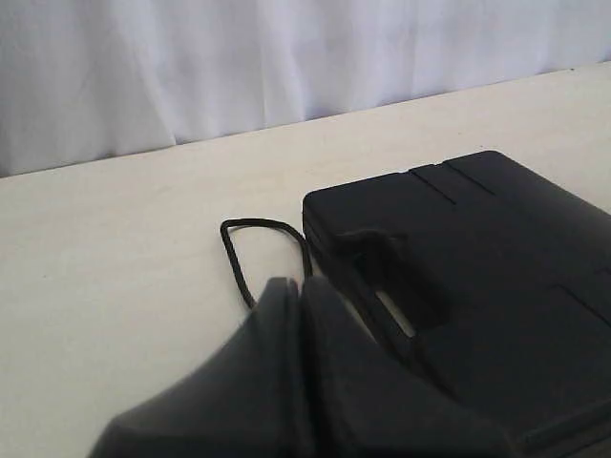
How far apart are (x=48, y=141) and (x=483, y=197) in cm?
52.7

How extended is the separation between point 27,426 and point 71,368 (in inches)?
1.84

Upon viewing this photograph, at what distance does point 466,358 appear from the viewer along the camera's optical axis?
0.863 ft

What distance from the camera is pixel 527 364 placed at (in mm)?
257

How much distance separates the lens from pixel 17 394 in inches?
13.04

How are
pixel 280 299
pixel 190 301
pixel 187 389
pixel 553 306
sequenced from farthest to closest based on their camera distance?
pixel 190 301
pixel 553 306
pixel 280 299
pixel 187 389

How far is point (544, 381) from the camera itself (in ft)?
0.81

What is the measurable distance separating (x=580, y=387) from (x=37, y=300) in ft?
1.35

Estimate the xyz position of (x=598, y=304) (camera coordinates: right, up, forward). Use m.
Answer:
(0.183, -0.060, 0.296)

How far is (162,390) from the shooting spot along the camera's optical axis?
32.4cm

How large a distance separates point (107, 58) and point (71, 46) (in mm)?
40

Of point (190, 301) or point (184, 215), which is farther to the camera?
point (184, 215)

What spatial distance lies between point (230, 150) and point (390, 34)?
0.977 ft

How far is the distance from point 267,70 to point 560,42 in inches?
21.18

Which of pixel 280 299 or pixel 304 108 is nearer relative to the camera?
pixel 280 299

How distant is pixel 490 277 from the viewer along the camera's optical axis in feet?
1.07

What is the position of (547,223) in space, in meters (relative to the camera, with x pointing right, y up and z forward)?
(0.191, -0.012, 0.371)

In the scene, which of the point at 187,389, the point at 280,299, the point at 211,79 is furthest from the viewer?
the point at 211,79

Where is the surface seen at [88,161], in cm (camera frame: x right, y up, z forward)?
(-29.2, 6.3, 64.1)

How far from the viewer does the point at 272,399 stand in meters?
0.06

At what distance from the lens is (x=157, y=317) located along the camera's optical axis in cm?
38.6

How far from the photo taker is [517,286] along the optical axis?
318mm

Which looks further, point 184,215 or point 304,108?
point 304,108
